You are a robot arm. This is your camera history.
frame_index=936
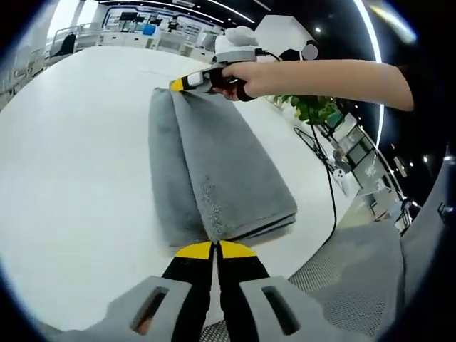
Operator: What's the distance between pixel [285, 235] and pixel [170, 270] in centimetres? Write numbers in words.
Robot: Nineteen centimetres
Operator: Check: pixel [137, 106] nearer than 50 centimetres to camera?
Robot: Yep
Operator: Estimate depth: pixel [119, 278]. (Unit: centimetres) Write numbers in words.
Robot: Eight centimetres
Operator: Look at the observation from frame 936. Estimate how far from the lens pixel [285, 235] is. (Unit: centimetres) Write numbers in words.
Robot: Twenty centimetres
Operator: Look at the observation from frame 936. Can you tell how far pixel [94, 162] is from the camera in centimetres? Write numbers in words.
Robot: Thirteen centimetres
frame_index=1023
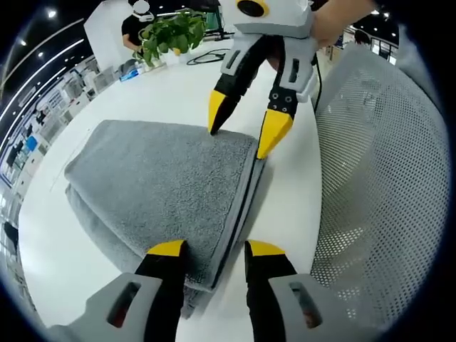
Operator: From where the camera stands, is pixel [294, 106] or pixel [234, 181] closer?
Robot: Pixel [294, 106]
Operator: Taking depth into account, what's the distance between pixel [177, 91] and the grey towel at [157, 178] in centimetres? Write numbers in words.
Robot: Twenty-eight centimetres
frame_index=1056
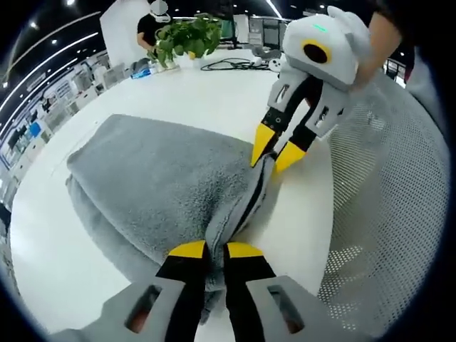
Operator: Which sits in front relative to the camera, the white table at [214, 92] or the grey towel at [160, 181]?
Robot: The grey towel
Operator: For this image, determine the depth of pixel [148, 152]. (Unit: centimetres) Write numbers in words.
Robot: Nineteen centimetres
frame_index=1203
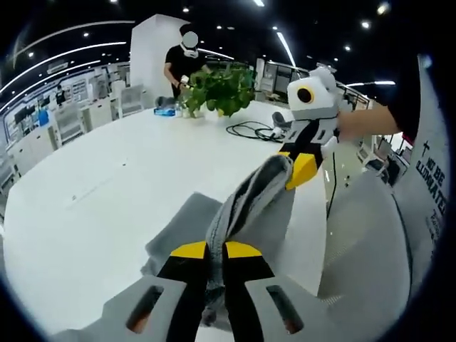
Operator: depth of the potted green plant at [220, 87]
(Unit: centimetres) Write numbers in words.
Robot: Sixty-two centimetres
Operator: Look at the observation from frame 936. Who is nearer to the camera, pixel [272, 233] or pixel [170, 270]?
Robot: Pixel [170, 270]
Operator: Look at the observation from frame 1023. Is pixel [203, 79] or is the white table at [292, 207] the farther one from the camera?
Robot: Pixel [203, 79]
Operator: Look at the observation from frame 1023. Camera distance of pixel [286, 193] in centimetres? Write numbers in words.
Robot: Fifteen centimetres
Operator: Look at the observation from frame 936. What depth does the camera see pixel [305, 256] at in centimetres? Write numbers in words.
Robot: Nineteen centimetres
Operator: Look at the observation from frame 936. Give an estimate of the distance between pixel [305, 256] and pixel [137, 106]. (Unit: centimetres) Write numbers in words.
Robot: Thirty-nine centimetres
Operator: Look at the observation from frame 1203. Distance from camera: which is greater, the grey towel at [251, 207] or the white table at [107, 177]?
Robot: The white table
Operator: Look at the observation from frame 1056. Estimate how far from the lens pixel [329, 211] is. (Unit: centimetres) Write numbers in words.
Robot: Thirteen centimetres
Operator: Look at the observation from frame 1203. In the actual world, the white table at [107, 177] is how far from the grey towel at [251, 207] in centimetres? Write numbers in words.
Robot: Forty-three centimetres
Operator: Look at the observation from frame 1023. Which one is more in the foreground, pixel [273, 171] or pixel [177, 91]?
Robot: Pixel [273, 171]
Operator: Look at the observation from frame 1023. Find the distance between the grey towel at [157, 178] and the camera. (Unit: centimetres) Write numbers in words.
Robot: Fifteen centimetres
